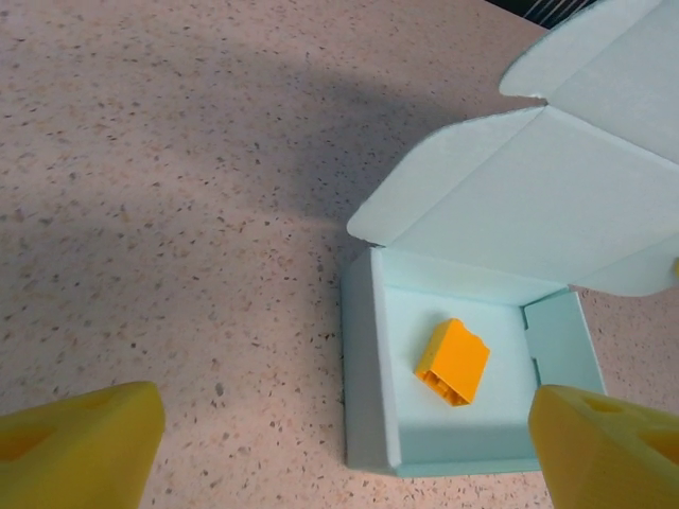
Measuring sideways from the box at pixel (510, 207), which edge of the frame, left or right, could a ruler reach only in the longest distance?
left

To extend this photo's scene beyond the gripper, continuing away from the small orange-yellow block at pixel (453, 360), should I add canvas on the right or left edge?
left

